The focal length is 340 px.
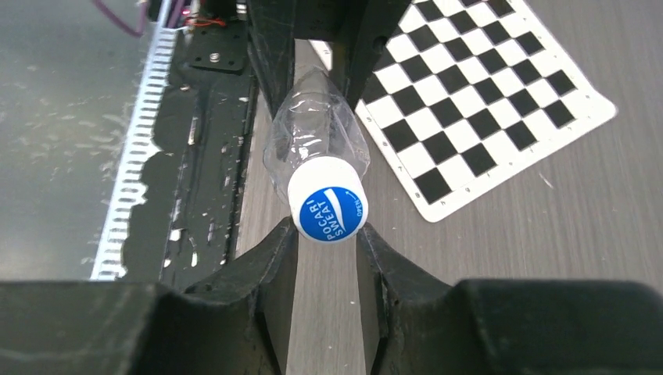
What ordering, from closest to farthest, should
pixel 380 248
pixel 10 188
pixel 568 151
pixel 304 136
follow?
pixel 380 248
pixel 304 136
pixel 10 188
pixel 568 151

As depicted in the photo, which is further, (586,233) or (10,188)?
(586,233)

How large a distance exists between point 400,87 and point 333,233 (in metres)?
0.35

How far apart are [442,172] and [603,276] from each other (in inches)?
9.00

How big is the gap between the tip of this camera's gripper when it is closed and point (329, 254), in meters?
0.23

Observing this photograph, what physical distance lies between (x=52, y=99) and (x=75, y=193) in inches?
4.71

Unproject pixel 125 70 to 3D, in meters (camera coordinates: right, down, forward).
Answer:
(-0.251, -0.142, 0.404)

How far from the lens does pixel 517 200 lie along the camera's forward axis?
1.368 ft

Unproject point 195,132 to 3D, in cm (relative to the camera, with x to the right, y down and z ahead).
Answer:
(-16.0, -6.5, 39.2)

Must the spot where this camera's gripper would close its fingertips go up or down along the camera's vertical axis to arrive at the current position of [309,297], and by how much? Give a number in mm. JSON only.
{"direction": "down", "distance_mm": 98}

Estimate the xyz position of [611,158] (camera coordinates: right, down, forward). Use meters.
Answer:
(0.375, -0.040, 0.451)

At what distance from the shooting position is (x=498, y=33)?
19.31 inches

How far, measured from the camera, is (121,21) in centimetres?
42.2

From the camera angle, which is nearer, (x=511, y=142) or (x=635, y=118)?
(x=511, y=142)

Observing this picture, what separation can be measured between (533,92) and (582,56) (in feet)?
0.39

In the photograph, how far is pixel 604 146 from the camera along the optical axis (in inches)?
17.93

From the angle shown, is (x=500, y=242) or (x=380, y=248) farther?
(x=500, y=242)

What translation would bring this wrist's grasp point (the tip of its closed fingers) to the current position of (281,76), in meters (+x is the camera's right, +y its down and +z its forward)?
(-0.023, -0.075, 0.024)

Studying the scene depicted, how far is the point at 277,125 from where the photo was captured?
164 mm

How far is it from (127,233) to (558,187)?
0.51 meters

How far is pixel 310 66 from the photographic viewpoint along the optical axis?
439 mm

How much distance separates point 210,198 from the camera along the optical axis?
0.37 metres

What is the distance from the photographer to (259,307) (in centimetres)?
6.7

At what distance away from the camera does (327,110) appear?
164 mm

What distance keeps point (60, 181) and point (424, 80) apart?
1.461ft

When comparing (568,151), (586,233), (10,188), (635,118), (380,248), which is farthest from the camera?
(635,118)

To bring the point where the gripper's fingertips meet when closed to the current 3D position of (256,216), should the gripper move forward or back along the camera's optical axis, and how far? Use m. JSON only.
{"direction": "forward", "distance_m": 0.225}
